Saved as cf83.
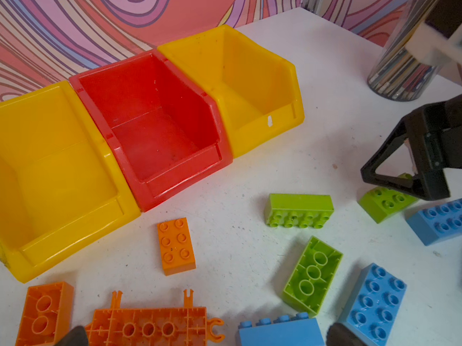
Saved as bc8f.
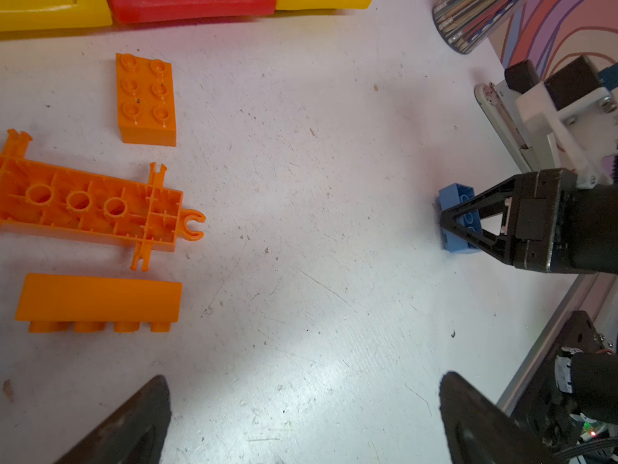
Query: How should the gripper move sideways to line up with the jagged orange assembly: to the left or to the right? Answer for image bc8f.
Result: left
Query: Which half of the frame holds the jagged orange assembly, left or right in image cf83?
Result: left
